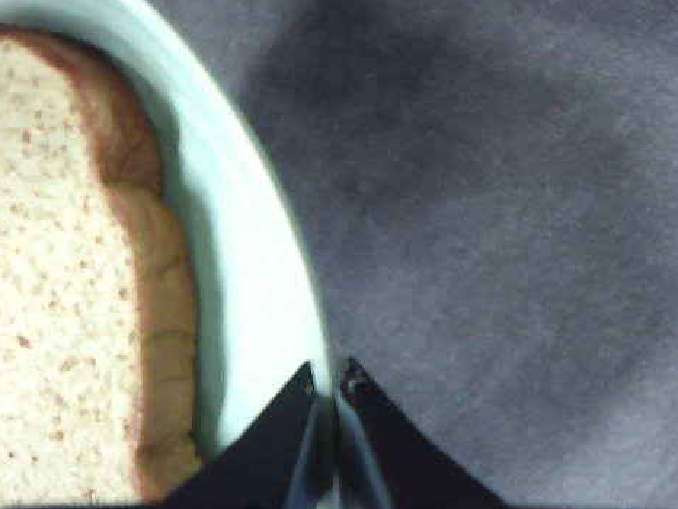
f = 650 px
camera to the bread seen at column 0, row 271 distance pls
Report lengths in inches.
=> 6.3 inches
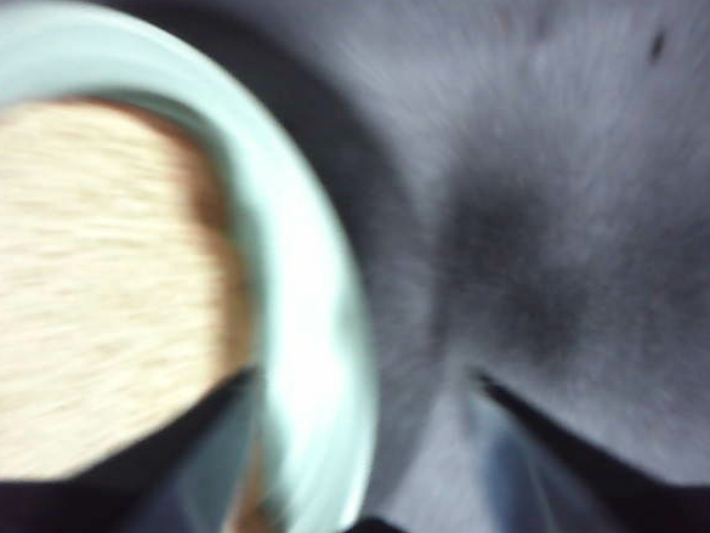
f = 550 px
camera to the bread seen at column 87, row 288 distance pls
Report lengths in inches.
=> 6.9 inches
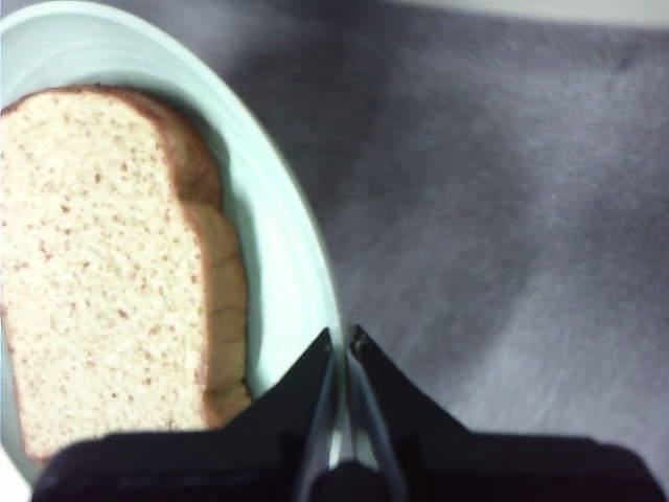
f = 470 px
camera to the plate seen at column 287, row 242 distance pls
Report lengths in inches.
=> 5.8 inches
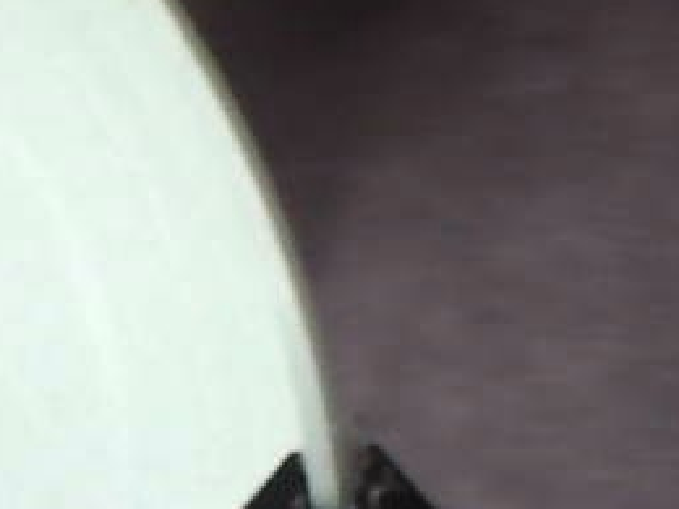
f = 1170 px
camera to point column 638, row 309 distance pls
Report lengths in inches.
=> 9.0 inches
